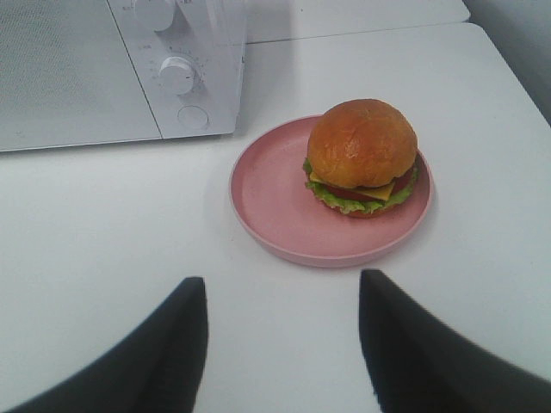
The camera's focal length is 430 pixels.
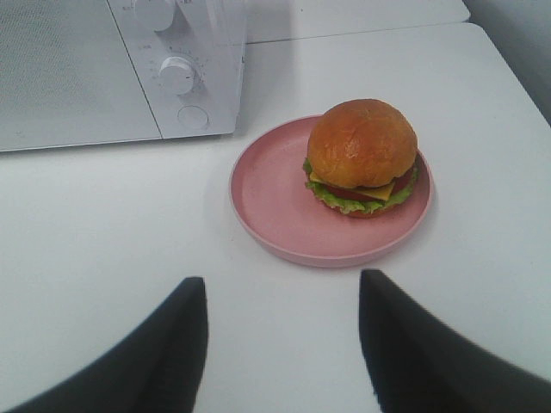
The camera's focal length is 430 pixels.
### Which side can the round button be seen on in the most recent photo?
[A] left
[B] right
A

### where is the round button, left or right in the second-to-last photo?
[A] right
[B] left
B

